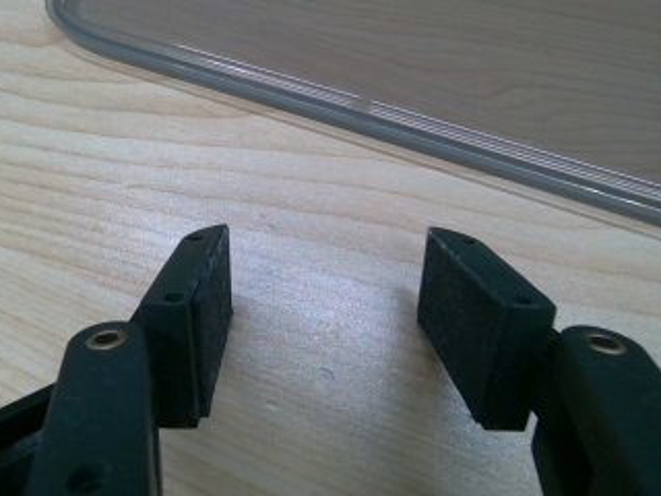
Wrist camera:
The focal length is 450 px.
Find the real distance, not the image one, between point (647, 182) and point (337, 251). ~3.7 inches
I need to know which of point (286, 184) and point (443, 385) is farther from the camera. Point (286, 184)
Work out how far point (647, 182) is from the camera's viewpoint. ~5.4 inches
Check which of point (65, 259) and point (209, 313) is farther from the camera. Point (65, 259)
Guess how far point (337, 251) is from the lens. ~4.6 inches
Give me the depth of point (21, 356). ~3.8 inches
what is distance between point (209, 313) and point (286, 184) ~2.4 inches
how far is point (21, 356) from point (65, 259) in real life ~1.0 inches
